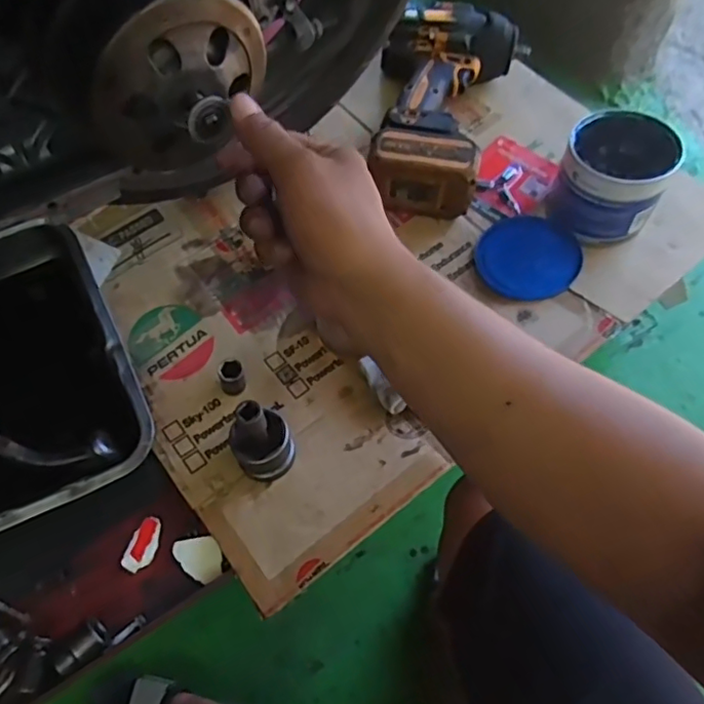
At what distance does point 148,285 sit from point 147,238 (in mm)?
58

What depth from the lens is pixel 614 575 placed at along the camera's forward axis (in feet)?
1.01

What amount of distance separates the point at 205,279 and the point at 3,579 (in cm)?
33.4

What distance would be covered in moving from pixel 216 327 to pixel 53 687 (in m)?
0.34

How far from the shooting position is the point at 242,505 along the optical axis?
1.701 ft

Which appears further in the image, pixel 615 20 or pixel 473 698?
pixel 615 20

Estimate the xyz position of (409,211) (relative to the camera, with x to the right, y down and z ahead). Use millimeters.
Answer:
(61, -153, 663)

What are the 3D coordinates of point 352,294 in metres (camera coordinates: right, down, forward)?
(-0.001, -0.032, 0.330)

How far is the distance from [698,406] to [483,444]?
0.97 meters

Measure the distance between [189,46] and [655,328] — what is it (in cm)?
109.7

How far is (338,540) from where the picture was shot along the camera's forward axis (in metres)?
0.49

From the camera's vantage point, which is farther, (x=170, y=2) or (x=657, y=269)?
(x=657, y=269)

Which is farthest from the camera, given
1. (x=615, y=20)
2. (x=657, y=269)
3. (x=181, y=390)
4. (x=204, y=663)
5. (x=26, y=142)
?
(x=615, y=20)

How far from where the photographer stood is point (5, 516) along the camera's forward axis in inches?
18.33

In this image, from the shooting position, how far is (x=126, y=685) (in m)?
0.86

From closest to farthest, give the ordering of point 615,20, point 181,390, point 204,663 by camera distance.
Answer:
point 181,390
point 204,663
point 615,20

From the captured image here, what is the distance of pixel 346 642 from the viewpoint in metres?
0.93

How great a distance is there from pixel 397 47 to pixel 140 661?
0.91 metres

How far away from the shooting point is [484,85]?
751 millimetres

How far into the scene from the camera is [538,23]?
1504 mm

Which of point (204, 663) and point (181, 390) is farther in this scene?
point (204, 663)

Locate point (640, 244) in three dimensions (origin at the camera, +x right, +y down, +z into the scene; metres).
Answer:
(0.294, -0.110, 0.642)

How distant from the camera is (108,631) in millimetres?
484
